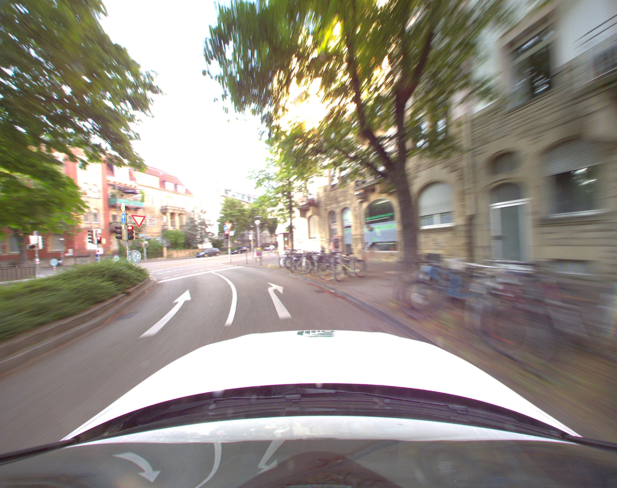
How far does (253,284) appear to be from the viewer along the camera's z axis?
9.17 meters

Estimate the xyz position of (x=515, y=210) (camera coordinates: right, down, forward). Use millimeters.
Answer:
(6552, -1011, 7464)

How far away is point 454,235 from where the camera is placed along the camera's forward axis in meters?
9.15

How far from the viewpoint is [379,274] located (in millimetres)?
9244

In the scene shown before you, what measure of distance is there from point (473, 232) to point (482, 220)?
521 mm

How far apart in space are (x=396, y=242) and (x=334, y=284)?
6.04 metres

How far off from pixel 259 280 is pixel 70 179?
7.13 meters

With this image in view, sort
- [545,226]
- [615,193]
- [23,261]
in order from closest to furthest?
[615,193]
[545,226]
[23,261]

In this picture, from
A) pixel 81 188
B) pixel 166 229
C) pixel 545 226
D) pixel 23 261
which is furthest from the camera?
pixel 166 229

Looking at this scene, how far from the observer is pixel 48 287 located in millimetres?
6545

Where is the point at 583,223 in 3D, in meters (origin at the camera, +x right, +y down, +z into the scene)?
(6.76, -0.48, 5.77)

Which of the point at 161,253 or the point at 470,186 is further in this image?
the point at 161,253

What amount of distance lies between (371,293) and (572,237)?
5.36 m

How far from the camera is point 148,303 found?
7.23 meters

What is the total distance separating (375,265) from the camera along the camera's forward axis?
11.8 metres

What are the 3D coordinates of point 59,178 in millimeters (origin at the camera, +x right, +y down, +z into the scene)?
(-7826, -1966, 7144)

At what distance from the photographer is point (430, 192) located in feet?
34.5

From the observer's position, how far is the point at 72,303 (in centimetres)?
540

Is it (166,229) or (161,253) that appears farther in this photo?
(166,229)

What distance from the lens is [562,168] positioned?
20.6 ft

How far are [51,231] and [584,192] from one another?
1486 cm

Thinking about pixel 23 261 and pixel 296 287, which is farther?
pixel 23 261

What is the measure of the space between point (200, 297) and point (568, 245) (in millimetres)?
10560
